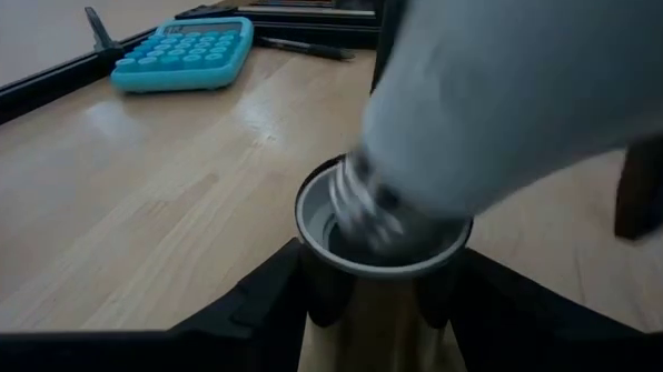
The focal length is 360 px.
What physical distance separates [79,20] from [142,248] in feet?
1.801

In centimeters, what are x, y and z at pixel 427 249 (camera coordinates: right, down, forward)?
(2.1, 1.4, 7.9)

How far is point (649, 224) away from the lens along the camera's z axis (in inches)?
2.98

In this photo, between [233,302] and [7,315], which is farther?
[7,315]

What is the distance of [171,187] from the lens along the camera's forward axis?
0.215 meters

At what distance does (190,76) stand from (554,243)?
11.62 inches

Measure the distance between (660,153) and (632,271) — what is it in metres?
0.107

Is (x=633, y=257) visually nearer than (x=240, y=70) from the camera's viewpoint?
Yes

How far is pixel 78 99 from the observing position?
0.329 m

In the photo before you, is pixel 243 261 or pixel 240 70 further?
pixel 240 70

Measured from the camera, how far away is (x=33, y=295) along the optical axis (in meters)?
0.157

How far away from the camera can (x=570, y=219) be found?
17.6cm

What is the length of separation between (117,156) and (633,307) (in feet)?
0.963

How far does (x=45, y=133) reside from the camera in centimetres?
27.9

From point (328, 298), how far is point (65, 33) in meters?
0.590

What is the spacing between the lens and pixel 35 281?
0.163 meters

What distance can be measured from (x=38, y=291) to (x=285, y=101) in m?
0.205

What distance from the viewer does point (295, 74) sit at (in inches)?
13.76

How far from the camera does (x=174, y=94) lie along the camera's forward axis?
32.5 centimetres

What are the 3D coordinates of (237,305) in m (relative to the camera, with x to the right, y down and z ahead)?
(-0.017, 0.022, 0.065)

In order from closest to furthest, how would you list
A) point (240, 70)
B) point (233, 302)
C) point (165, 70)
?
point (233, 302)
point (165, 70)
point (240, 70)

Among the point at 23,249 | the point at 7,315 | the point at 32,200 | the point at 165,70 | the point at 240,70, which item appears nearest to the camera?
the point at 7,315

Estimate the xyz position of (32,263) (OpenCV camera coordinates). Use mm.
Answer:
(-141, 37, 172)
